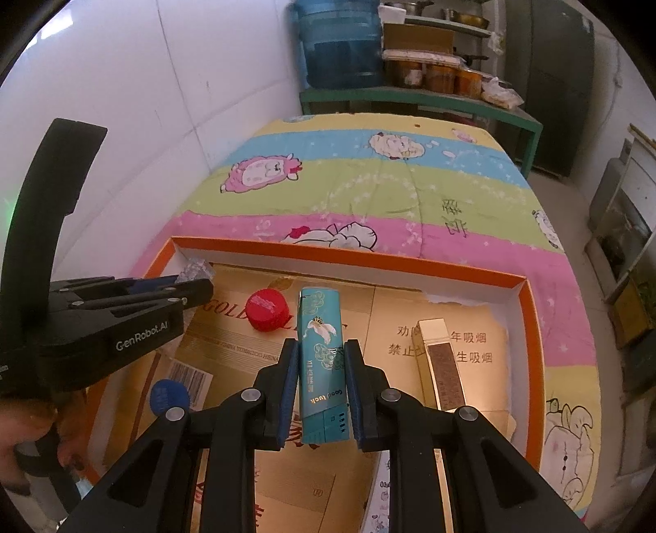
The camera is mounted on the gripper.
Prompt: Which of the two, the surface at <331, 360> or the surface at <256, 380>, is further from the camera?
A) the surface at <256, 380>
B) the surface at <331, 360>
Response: B) the surface at <331, 360>

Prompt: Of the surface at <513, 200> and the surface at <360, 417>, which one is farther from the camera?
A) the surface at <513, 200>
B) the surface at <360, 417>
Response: A) the surface at <513, 200>

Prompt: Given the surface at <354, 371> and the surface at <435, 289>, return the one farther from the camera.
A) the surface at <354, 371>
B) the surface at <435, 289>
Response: B) the surface at <435, 289>

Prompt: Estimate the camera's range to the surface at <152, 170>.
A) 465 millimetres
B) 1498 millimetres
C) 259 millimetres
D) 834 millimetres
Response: C) 259 millimetres

